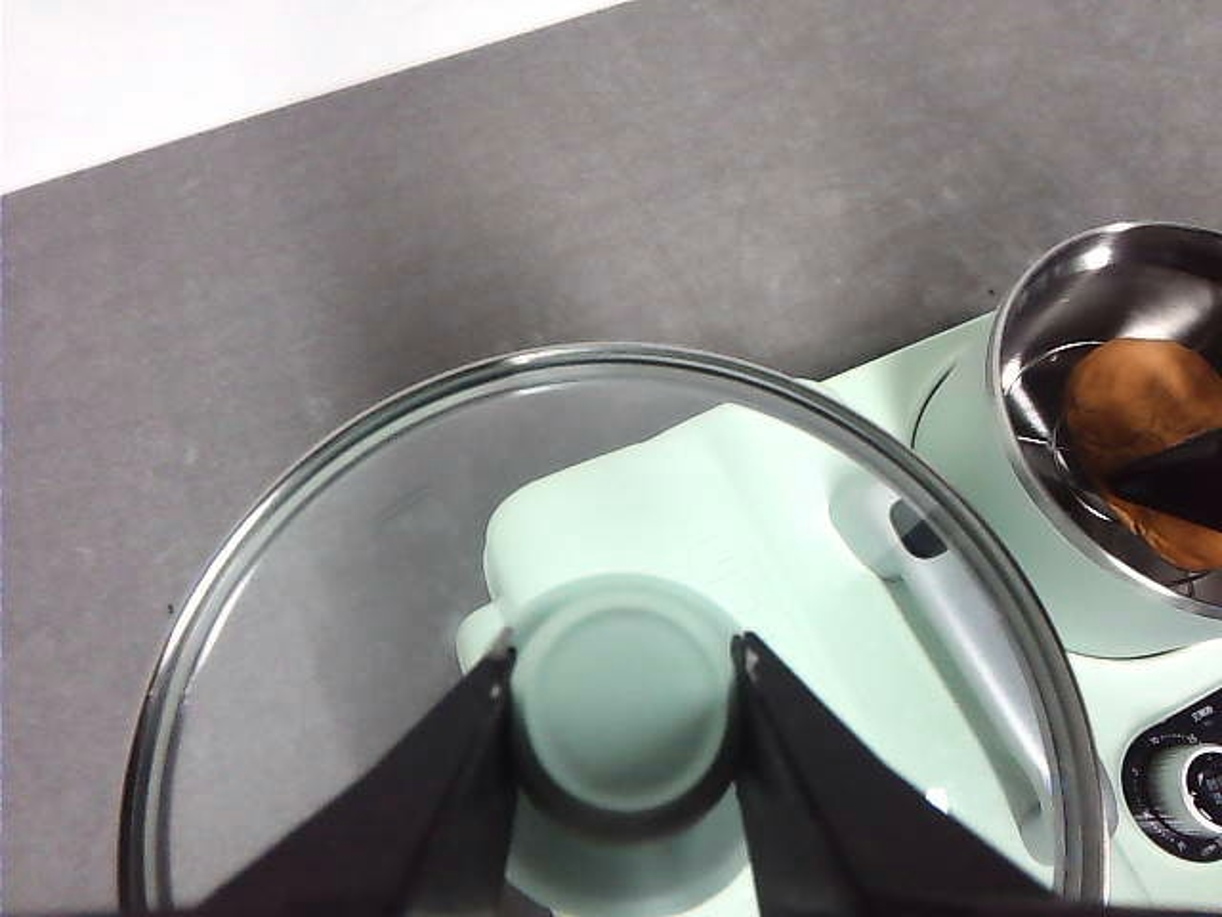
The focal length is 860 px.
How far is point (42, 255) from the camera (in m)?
0.478
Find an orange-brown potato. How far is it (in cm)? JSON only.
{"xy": [1138, 396], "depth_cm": 35.5}
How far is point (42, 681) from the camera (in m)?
0.392
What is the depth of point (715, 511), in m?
0.345
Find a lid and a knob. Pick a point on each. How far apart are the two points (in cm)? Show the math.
Lid: pixel (625, 507), depth ≈ 34.5 cm
Knob: pixel (1186, 772), depth ≈ 32.5 cm
Gap across the image ≈ 23.2 cm
Depth gap = 34.5 - 32.5 = 2.0 cm
Total distance = √(gap across the image² + depth gap²) = √(23.2² + 2.0²) = 23.3 cm
